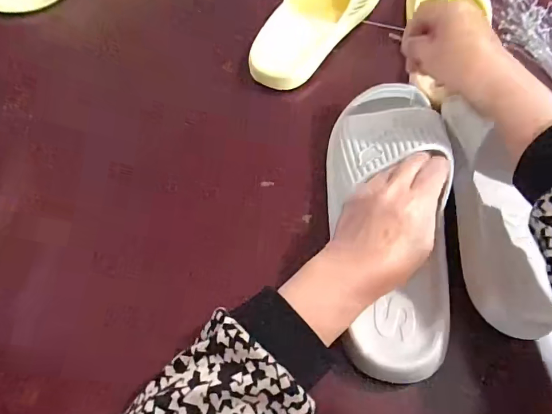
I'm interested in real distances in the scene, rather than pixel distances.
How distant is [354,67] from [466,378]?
0.435 m

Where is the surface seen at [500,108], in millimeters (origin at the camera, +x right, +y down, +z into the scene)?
(172, -75, 299)

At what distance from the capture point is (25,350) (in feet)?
1.757

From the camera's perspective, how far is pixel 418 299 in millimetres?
334

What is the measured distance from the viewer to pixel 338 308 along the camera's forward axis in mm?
300

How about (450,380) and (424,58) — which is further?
(450,380)

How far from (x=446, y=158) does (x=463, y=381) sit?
362 mm

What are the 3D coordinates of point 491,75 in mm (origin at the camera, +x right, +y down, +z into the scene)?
(166, -101, 300)

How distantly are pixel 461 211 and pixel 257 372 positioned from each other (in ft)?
0.743

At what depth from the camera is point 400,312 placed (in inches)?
13.24

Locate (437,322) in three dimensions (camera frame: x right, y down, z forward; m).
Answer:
(0.128, 0.090, 0.320)

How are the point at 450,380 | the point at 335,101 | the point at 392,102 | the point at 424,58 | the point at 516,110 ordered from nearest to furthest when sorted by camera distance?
the point at 516,110 → the point at 424,58 → the point at 392,102 → the point at 335,101 → the point at 450,380

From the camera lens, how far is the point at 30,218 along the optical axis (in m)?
0.530

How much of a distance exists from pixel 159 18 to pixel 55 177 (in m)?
0.277

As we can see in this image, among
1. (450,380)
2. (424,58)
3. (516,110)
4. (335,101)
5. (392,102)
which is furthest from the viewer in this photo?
(450,380)

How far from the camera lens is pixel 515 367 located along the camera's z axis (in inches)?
20.30

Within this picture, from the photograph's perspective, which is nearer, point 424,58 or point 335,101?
point 424,58

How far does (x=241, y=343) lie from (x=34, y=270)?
1.253ft

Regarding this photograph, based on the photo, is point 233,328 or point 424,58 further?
point 424,58

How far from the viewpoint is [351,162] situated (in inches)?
14.72

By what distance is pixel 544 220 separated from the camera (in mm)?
267

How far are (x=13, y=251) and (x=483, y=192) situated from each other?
1.803 feet

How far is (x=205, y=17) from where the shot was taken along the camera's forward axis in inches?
24.45
